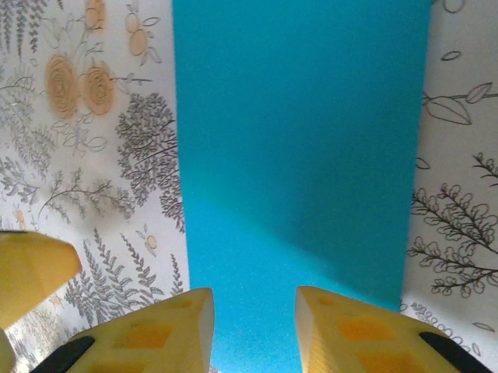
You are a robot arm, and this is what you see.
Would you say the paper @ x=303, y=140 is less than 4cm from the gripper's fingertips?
no
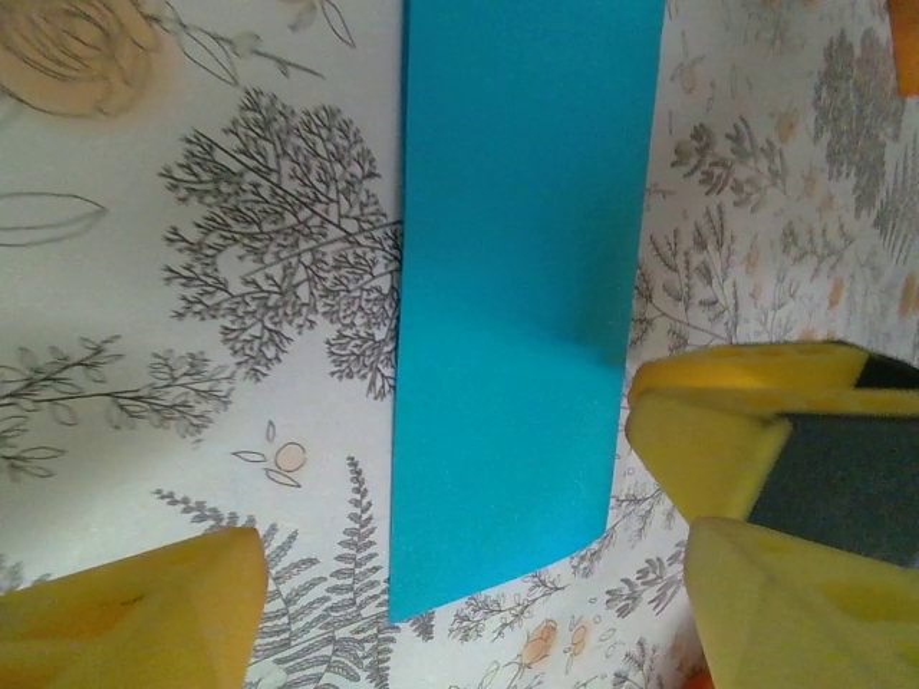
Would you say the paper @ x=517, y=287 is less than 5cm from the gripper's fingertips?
no
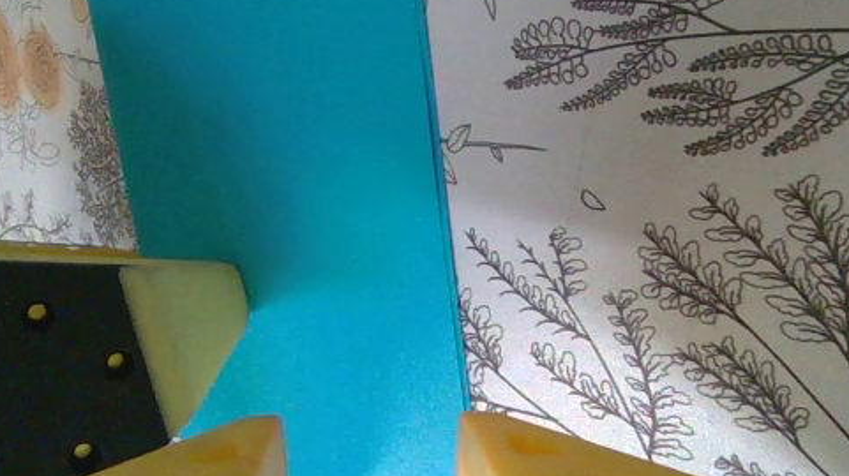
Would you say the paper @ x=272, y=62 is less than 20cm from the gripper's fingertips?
yes
